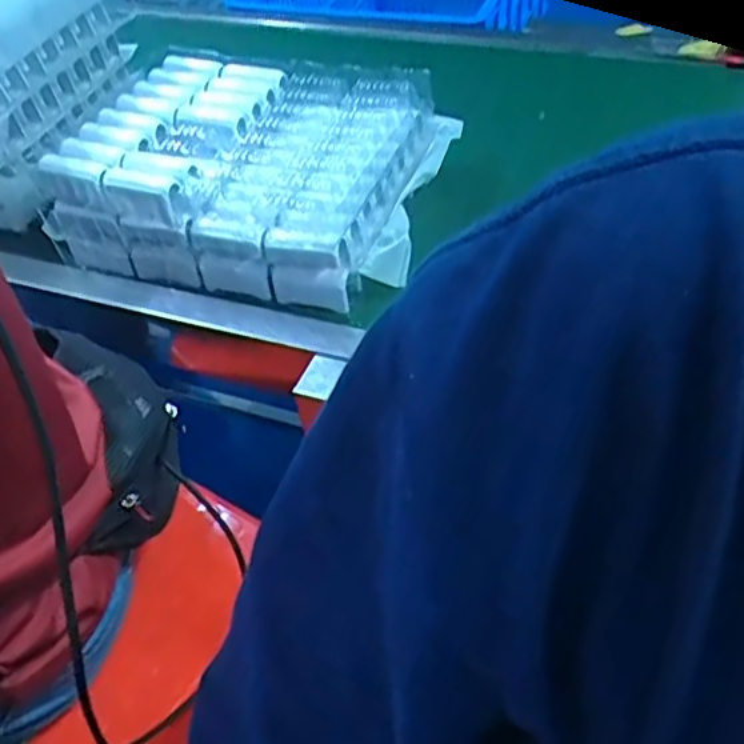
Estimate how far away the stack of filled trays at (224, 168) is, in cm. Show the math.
Endpoints: (40, 157), (425, 185)
Physical span ≈ 40.5 cm
Apparent span = √((425 - 40)² + (185 - 157)²) = 386 px
Focal length ≈ 760 px
Depth = focal length × physical span / apparent span = 760 × 40.5 / 386 = 79.7 cm
